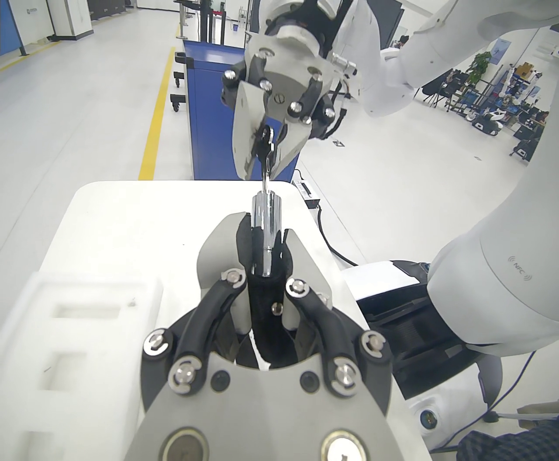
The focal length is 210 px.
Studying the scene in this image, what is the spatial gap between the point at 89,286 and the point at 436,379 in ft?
2.993

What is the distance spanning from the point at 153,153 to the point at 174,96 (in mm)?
996

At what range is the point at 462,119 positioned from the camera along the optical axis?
5.038 metres

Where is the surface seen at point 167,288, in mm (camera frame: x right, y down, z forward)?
(-187, 101, 384)

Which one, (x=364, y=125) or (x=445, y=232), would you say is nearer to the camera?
(x=445, y=232)

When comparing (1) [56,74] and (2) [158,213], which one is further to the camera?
(1) [56,74]

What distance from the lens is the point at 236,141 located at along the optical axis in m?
0.134

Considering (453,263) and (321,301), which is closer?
(321,301)

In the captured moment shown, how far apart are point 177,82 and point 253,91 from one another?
3.597m

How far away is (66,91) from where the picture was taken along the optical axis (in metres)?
2.224

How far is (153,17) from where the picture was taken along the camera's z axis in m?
5.251

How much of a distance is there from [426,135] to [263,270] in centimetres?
474.1

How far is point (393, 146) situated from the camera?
2914mm

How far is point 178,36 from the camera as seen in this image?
14.663ft

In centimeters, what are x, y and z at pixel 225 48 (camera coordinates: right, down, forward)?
(-22.7, -99.4, 106.5)

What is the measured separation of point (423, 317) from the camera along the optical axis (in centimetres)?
70.0

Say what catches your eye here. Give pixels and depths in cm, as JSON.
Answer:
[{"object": "lock", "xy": [263, 210], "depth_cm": 12.3}]

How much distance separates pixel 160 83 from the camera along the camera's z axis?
2.778m
